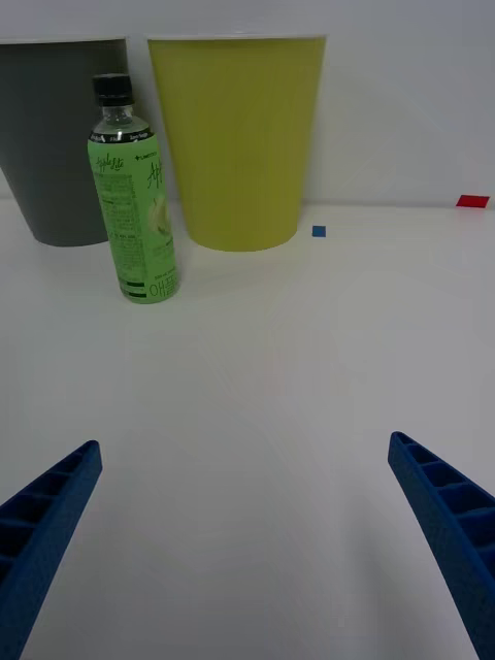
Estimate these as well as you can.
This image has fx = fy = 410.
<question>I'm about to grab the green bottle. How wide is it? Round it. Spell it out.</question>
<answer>Six centimetres.</answer>
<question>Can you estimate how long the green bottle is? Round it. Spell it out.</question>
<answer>Twenty-one centimetres.</answer>
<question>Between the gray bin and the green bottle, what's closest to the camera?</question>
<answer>The green bottle.</answer>
